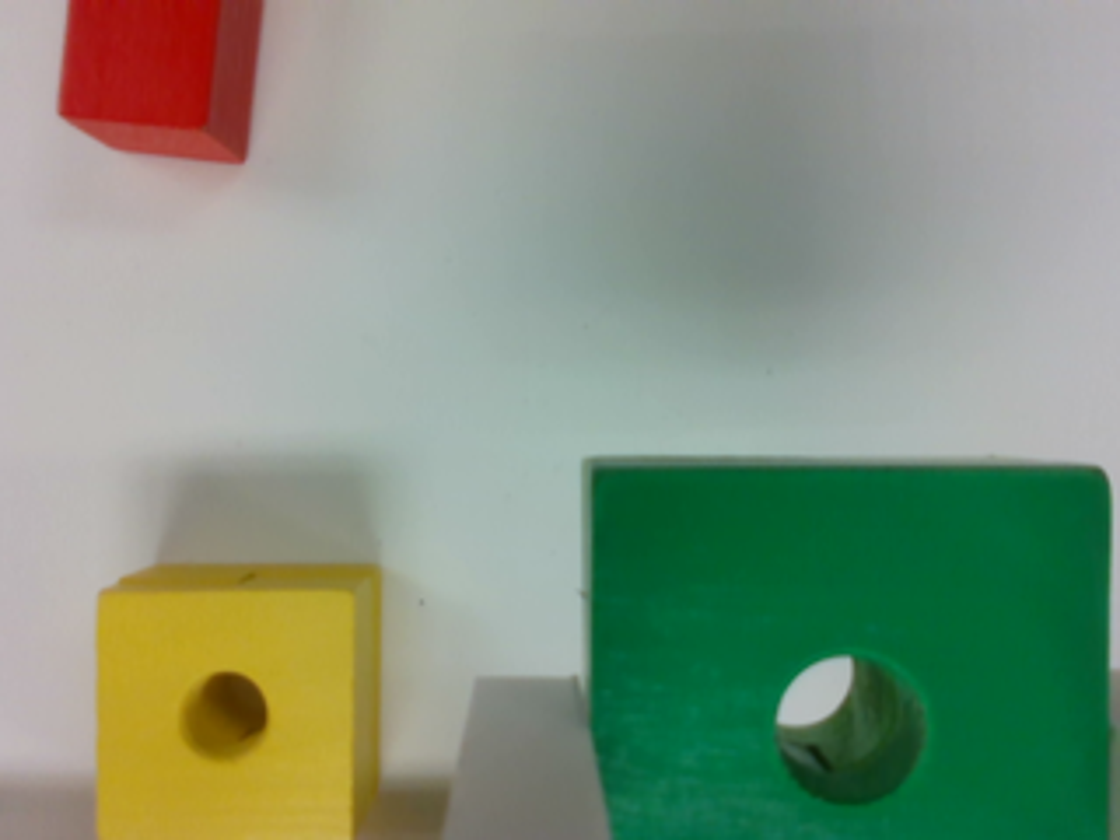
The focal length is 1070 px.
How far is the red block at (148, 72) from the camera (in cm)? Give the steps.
Real size ~ 3.6 cm
Edges: (65, 65), (253, 83)
Size in the image = sqrt((253 - 65)**2 + (83 - 65)**2) = 189 px
Depth = focal length * real size / size in the image = 1070 * 3.6 / 189 = 20.4 cm
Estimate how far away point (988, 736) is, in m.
0.109
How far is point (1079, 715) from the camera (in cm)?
10.9
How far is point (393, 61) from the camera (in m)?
0.225
